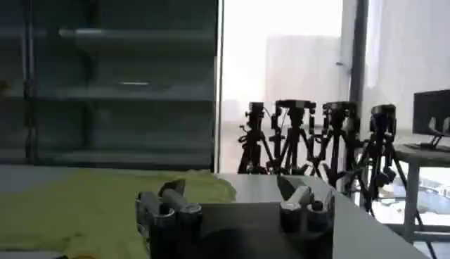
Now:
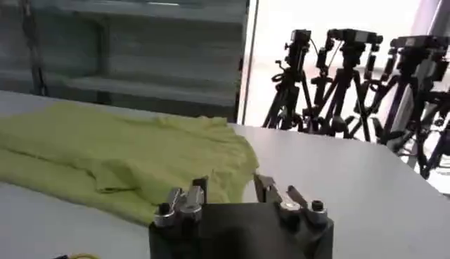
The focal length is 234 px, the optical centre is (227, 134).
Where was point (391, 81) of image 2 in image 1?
[329, 135]
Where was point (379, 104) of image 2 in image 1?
[325, 152]
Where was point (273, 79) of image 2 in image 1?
[240, 140]
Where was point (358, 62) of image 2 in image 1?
[302, 123]
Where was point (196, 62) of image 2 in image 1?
[173, 131]
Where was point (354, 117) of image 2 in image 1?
[307, 165]
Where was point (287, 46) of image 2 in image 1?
[247, 114]
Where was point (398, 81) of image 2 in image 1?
[333, 134]
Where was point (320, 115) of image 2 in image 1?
[281, 166]
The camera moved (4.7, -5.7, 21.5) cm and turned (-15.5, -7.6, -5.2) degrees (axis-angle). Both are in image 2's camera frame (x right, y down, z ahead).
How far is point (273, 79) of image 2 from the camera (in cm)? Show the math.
Same point in image 1: (240, 140)
Lens distortion: small
Without the rotation = (240, 140) rotated by (15.5, 7.6, 5.2) degrees = (275, 78)
Parallax in x = 275 − 273 = 2 px, too small to triangulate
Depth by eye ≈ 130.8 cm
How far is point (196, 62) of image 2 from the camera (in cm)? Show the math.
Same point in image 1: (173, 131)
Lens distortion: small
Without the rotation = (173, 131) rotated by (15.5, 7.6, 5.2) degrees = (207, 63)
Parallax in x = 207 − 196 = 11 px
Pixels from centre = 207 − 227 = -20 px
Depth = (focal length × move right − pixels from centre × move ahead) / parallax = (234 × 4.7 − (-20) × 21.5) / 11 = (1099.8 − (-430)) / 11 = 1529.8 / 11 = 139.1 cm
